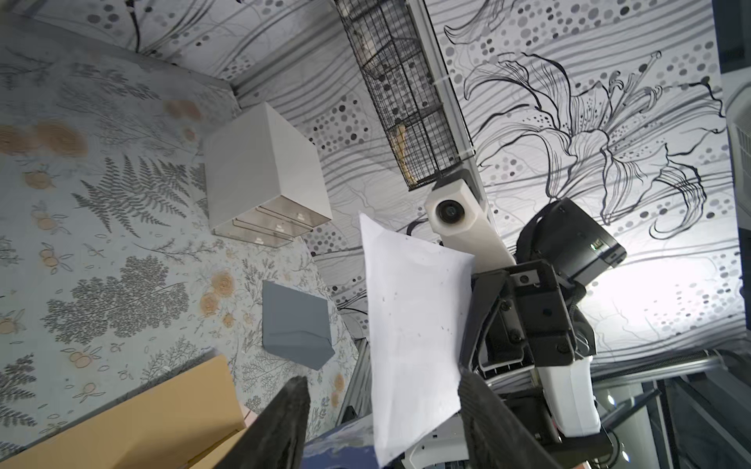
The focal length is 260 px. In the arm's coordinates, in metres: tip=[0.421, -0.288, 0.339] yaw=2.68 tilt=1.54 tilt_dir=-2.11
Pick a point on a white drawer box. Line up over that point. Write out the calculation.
White drawer box: pixel (260, 170)
Spot straight below the gripper: left of the image
Offset right in the image ~ -0.044 m (measured parallel to the ground, though from here the point appears right of the landing spot)
Offset up in the image ~ 0.350 m
Image right, in the arm's axes = (cos(yaw), sin(yaw)) = (cos(2.68), sin(2.68)) = (-0.895, 0.445)
Image up, in the arm's axes = (-sin(yaw), cos(yaw)) = (-0.445, -0.895)
Move = offset right * image right + offset up * image up = -0.044 * (-0.895, 0.445) + 0.350 * (-0.445, -0.895) = (-0.116, -0.333) m
New position = tip + move = (0.421, -0.288) + (-0.116, -0.333) = (0.305, -0.621) m
Distance to move = sqrt((-0.116)**2 + (-0.333)**2) = 0.353 m
Lined up to begin with (within 0.02 m)? 0.353 >= 0.02, so no
